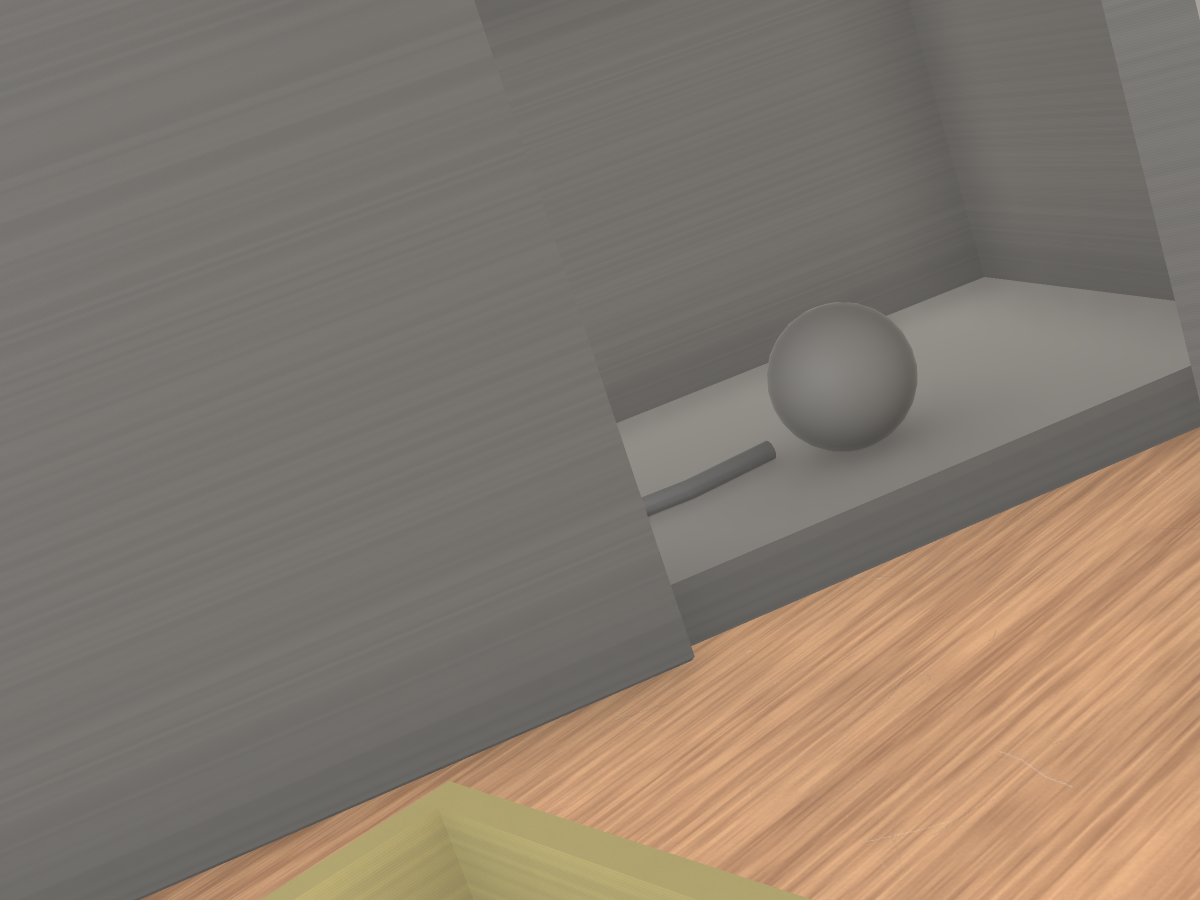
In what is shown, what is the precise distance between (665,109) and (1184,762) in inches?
13.93

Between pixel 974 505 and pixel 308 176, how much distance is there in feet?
0.647

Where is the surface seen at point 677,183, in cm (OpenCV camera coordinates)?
(2.8, -9.5, 61.3)

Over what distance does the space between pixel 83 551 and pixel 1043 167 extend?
1.155 ft

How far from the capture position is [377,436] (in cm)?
39.7

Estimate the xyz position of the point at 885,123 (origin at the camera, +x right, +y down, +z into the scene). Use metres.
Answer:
(0.105, -0.120, 0.632)

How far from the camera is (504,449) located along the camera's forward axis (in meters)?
0.406

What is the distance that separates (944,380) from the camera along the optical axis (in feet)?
1.759

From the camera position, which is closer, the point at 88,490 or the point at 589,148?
the point at 88,490

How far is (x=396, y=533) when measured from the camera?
1.317 ft

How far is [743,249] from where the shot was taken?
0.624 meters

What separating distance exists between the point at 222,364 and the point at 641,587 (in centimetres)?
11.4

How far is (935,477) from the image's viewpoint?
45.5 cm

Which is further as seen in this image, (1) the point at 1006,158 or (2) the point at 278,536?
(1) the point at 1006,158

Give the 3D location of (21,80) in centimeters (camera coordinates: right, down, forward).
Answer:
(-12.2, -7.8, 36.4)

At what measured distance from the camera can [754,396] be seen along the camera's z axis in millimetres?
593

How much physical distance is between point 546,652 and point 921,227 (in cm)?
29.3

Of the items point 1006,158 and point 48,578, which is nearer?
point 48,578

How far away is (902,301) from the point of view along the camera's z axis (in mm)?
645

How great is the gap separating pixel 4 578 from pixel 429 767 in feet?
0.353

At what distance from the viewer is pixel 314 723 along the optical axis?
1.323 ft
